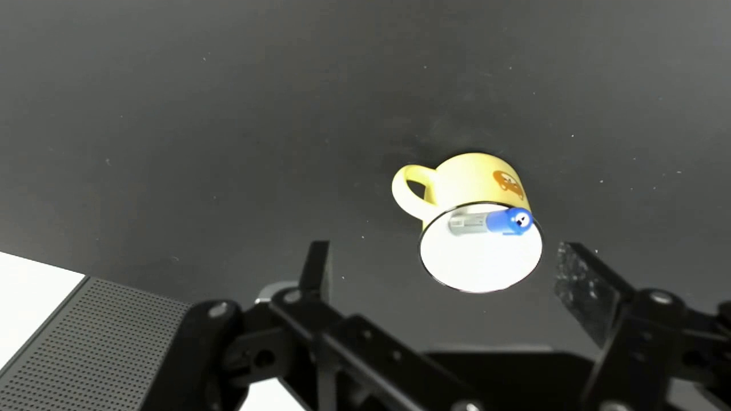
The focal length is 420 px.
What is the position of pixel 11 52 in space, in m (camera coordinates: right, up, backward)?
(-0.312, 0.135, -0.365)

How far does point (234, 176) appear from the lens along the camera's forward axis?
0.42 meters

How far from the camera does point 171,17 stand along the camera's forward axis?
33.2 cm

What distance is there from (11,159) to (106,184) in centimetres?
10.0

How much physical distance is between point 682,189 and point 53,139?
59.8 centimetres

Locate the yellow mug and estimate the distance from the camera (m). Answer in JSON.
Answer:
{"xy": [468, 176], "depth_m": 0.350}

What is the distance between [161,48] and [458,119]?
0.836 ft

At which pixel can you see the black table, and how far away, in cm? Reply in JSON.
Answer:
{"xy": [229, 142], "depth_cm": 39.9}

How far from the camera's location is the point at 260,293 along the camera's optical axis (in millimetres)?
529

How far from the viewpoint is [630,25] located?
0.977ft

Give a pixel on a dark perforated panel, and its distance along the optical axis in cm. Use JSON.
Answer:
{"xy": [102, 342], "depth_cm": 88.9}

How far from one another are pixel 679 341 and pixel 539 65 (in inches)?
10.91

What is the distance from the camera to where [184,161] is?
0.42 metres

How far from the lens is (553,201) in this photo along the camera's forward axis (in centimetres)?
39.6

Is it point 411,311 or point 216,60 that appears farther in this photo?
point 411,311

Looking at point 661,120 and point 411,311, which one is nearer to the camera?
point 661,120

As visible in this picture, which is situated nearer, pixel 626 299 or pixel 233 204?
pixel 626 299

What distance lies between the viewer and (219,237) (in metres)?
0.48

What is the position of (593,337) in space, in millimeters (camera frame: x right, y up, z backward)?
(73, -42, -136)

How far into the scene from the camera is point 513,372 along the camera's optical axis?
8.9 centimetres
